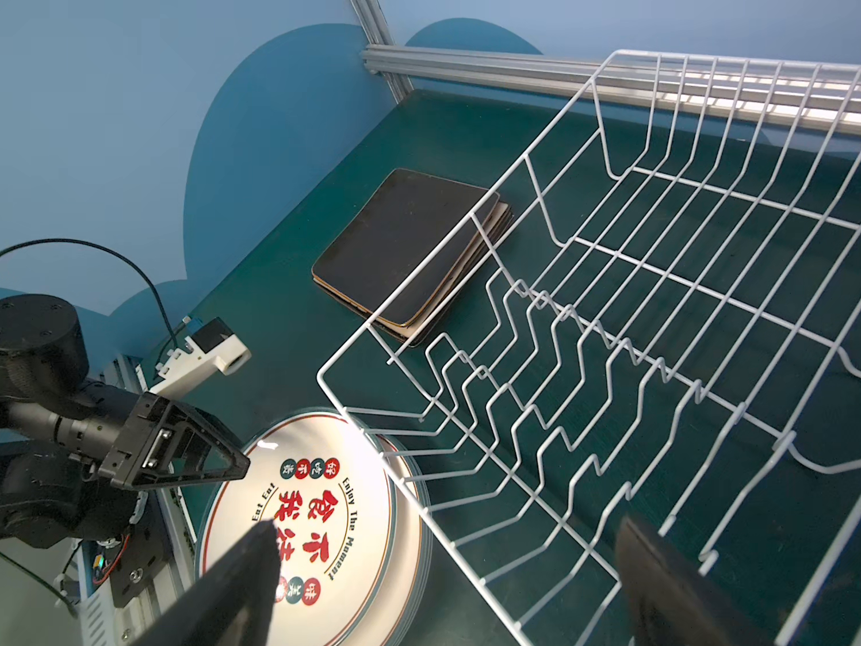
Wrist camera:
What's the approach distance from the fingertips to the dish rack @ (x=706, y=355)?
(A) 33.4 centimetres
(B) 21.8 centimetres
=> (B)
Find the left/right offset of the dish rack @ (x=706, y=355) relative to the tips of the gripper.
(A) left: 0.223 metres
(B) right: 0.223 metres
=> (B)
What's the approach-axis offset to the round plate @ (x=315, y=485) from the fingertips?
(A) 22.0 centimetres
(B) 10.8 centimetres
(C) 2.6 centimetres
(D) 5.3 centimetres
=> (A)
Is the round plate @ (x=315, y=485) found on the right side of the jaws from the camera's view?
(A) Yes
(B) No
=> (B)
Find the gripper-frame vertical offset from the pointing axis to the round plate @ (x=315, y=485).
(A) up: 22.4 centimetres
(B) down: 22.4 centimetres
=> (B)
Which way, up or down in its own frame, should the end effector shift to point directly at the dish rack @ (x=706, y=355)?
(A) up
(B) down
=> (B)
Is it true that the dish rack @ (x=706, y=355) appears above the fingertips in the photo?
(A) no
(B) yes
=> (B)
